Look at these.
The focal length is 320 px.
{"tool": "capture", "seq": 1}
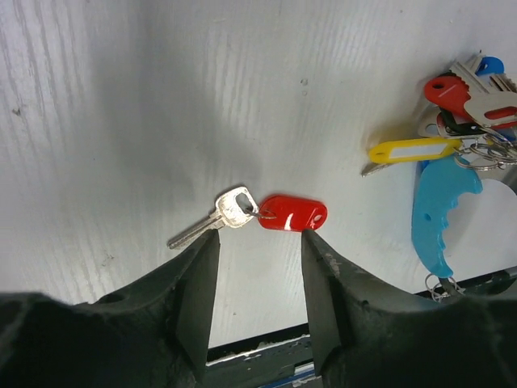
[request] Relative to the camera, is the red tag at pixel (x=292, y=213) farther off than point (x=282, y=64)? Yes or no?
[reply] yes
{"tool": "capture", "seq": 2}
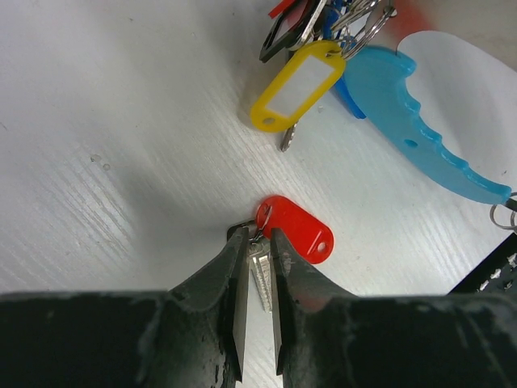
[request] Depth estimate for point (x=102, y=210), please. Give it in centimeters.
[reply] 13.5 cm
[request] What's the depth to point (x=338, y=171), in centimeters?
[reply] 16.7 cm
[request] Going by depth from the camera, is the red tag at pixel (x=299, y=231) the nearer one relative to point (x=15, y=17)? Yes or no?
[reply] no
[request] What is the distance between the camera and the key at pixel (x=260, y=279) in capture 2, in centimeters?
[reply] 16.4 cm
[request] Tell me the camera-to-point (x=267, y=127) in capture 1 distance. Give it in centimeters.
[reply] 15.6 cm
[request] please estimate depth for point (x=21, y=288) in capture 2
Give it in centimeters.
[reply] 13.1 cm
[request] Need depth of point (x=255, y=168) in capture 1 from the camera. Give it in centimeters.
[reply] 16.6 cm
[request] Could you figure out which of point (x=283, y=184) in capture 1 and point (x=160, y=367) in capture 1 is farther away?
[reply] point (x=283, y=184) in capture 1
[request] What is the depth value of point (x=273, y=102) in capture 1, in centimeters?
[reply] 15.1 cm
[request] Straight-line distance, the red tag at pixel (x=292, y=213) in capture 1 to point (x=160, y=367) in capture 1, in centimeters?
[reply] 12.9 cm
